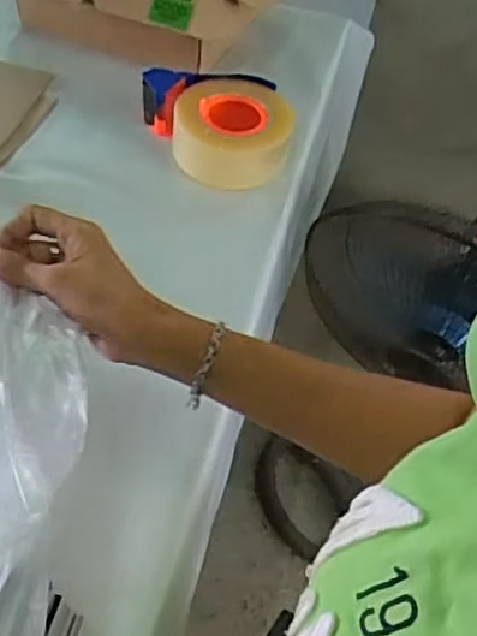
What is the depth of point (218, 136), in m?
0.796
